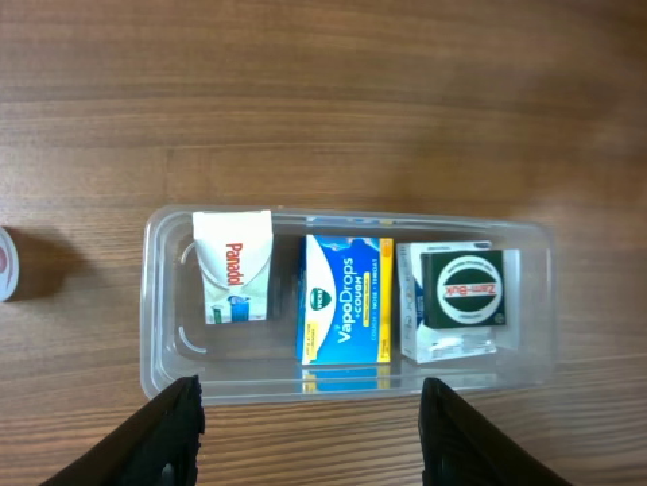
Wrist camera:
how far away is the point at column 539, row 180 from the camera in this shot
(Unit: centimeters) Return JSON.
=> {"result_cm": 47.8}
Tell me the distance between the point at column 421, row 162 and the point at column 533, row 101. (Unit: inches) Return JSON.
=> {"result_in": 6.1}
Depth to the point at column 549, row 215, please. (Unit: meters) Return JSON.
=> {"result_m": 0.479}
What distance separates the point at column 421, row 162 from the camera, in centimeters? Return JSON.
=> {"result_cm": 44.4}
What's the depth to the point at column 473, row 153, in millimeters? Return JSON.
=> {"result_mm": 460}
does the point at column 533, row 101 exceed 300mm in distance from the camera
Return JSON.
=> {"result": true}
